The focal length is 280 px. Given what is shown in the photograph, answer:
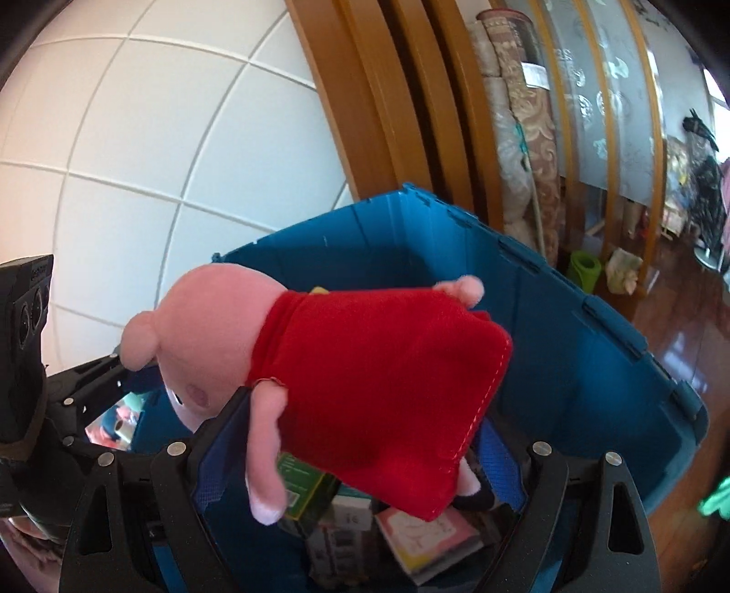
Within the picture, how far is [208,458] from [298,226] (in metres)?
0.520

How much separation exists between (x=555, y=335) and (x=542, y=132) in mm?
1036

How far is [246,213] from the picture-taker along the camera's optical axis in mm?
741

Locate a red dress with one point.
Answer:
(379,379)

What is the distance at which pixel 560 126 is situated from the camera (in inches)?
31.29

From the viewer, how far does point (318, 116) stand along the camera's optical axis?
68.3 centimetres

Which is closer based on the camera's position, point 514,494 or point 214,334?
point 514,494

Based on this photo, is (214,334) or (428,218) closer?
(214,334)

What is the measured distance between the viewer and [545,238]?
1002 mm

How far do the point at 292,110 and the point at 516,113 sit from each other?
806 mm

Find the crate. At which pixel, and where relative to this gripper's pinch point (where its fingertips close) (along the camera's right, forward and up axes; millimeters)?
(570, 365), offset (186, 67, -11)

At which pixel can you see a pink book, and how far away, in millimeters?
(429, 534), 183 millimeters

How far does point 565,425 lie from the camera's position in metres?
0.211

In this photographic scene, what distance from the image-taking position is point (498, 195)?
862mm

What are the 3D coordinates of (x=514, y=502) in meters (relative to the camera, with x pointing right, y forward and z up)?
(0.046, 0.061, -0.058)

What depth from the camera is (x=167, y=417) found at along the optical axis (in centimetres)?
22.1

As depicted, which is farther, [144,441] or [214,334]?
[144,441]

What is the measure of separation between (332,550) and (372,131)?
34.09 inches

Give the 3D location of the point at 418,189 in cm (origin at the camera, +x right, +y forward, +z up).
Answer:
(10.3, 46.3, 21.8)

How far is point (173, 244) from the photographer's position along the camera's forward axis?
26.66 inches
